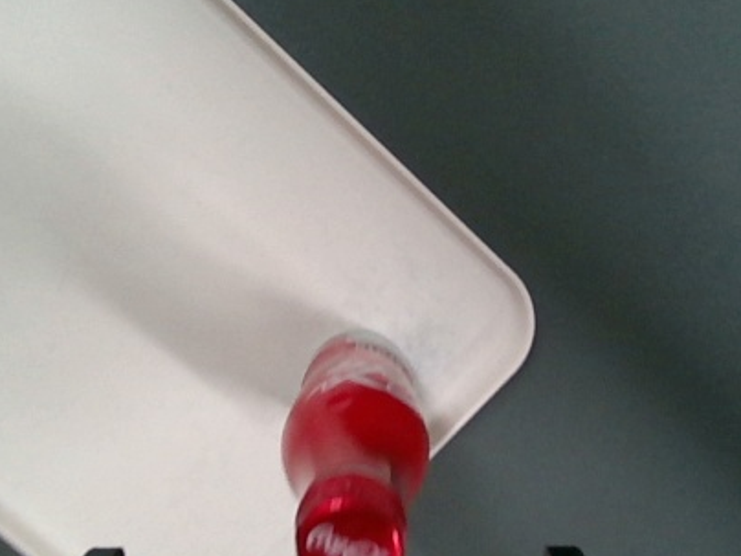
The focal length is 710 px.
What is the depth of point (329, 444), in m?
0.215
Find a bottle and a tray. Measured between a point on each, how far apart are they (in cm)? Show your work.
Bottle: at (356, 435), depth ≈ 21.9 cm
Tray: at (79, 221), depth ≈ 33.6 cm
Difference in the image plane ≈ 15.8 cm
Depth difference = 33.6 - 21.9 = 11.7 cm
Total distance = √(difference in the image plane² + depth difference²) = √(15.8² + 11.7²) = 19.7 cm
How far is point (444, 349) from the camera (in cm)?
35.3
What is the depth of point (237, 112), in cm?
33.3
